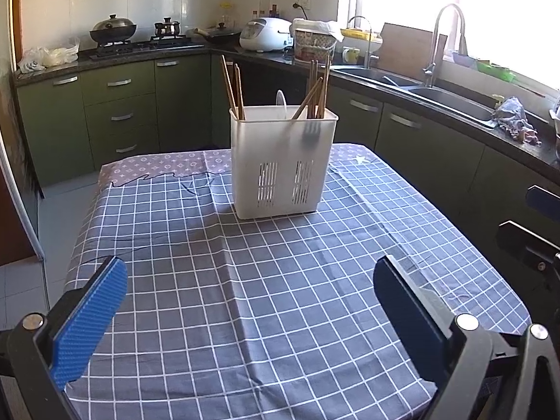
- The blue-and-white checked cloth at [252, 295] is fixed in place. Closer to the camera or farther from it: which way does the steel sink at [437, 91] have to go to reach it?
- closer
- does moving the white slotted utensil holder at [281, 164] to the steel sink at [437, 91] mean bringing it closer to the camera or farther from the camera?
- farther
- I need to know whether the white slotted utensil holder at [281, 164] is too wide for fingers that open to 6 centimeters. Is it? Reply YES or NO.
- YES
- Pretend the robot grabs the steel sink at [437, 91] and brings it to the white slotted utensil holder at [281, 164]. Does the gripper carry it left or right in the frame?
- left
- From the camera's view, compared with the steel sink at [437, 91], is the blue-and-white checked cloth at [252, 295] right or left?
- left
